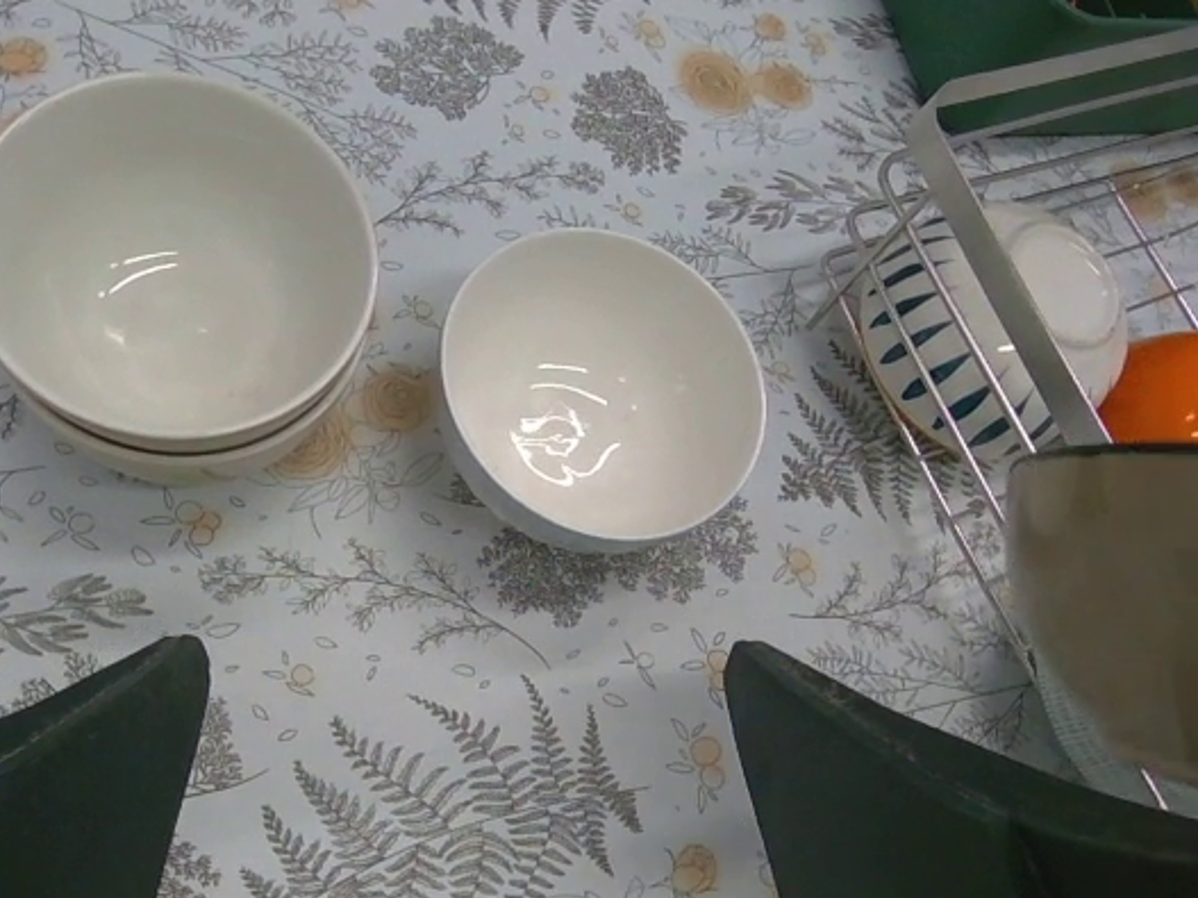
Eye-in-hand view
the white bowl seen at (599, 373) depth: 13.8 in
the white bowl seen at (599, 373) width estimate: 4.5 in
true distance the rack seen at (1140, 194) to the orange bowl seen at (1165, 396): 8.2 in
